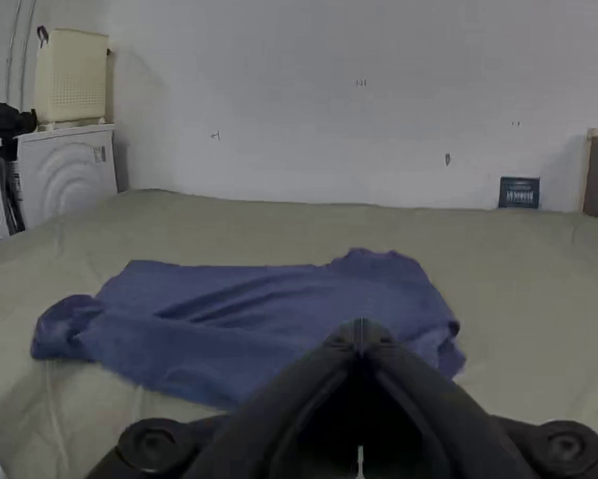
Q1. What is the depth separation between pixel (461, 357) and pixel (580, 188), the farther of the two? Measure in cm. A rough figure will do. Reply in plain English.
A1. It's 46 centimetres deeper.

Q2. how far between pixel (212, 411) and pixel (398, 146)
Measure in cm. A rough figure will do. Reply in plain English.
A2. 102 centimetres or so.

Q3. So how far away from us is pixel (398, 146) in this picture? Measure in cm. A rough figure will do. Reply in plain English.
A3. Looks like 102 centimetres.

